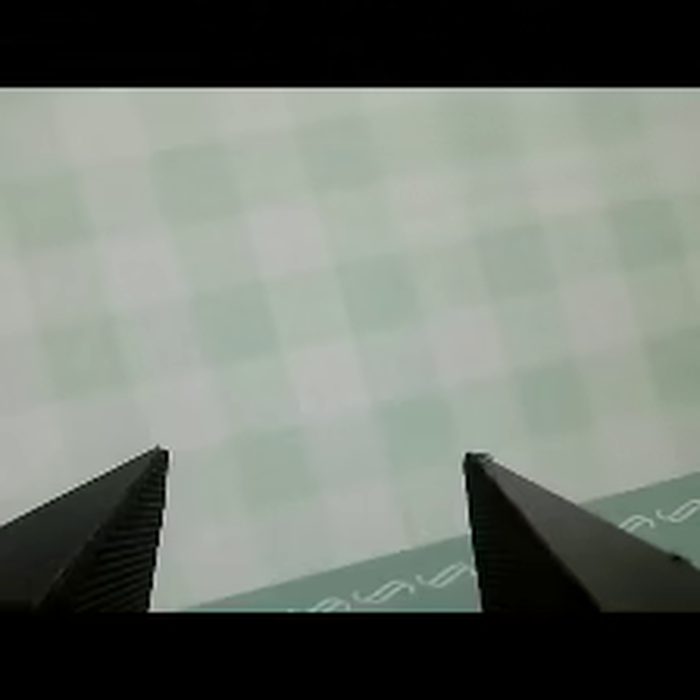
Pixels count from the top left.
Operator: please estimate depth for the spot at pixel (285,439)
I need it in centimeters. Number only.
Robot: 39.6
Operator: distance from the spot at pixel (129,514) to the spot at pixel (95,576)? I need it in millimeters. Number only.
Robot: 14
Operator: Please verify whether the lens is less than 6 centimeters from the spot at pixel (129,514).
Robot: no
